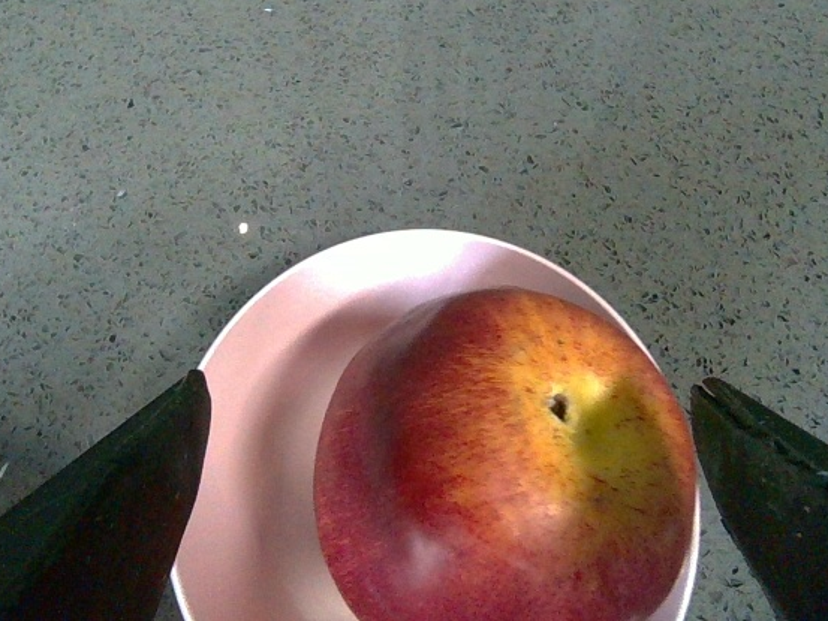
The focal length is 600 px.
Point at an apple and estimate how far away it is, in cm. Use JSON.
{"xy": [505, 463], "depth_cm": 9.3}
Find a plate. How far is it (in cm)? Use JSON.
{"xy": [249, 564], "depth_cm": 14.4}
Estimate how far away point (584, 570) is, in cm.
8.8
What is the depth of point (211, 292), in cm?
20.3
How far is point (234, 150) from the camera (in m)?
0.232
